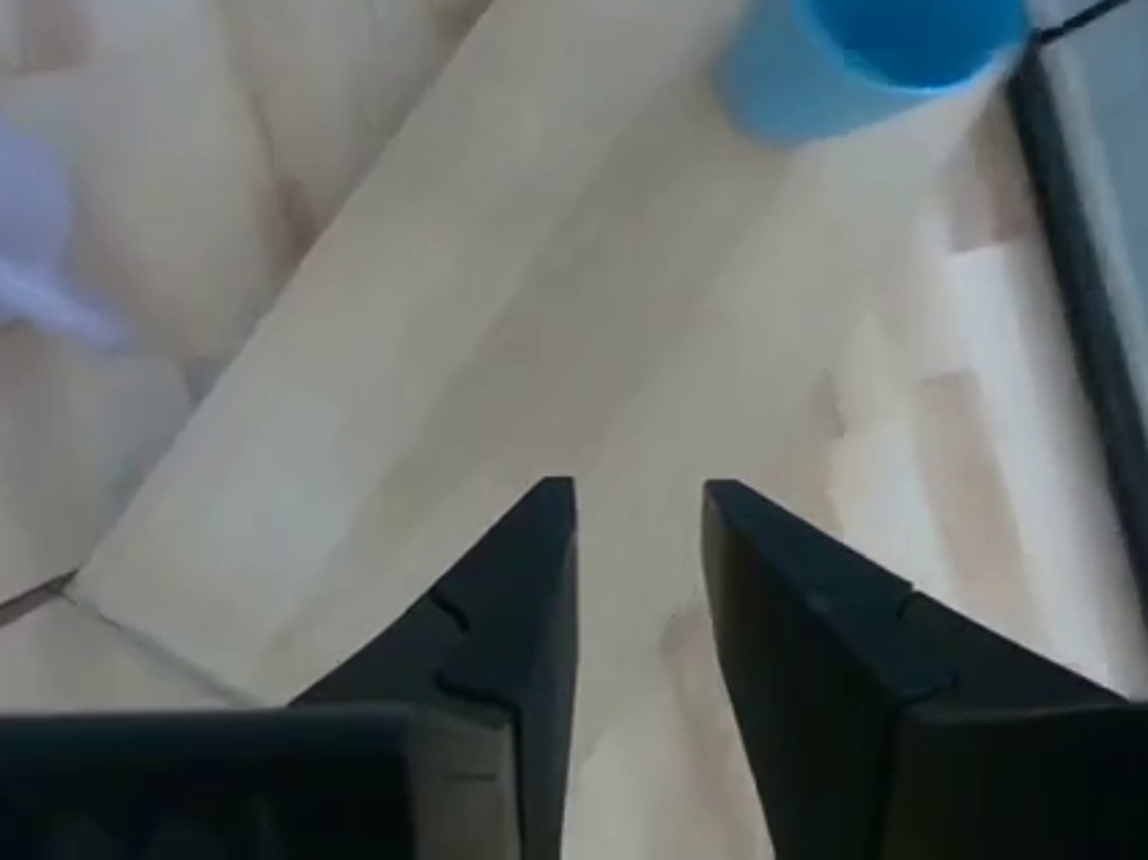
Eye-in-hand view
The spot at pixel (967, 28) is 8.5 centimeters above the work surface.
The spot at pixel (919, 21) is 6.1 centimeters above the work surface.
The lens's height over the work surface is 34.6 centimeters.
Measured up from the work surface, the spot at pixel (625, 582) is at 0.0 centimeters.
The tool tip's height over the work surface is 23.9 centimeters.
